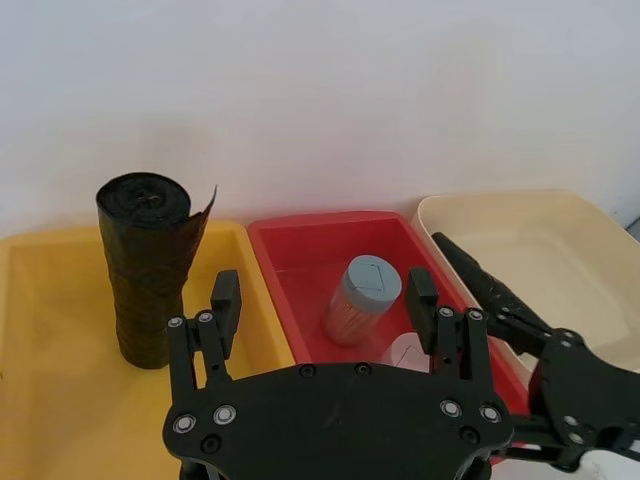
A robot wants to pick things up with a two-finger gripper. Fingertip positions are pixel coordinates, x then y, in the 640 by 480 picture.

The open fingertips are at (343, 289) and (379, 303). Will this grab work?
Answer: No

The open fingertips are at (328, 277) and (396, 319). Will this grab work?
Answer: Yes

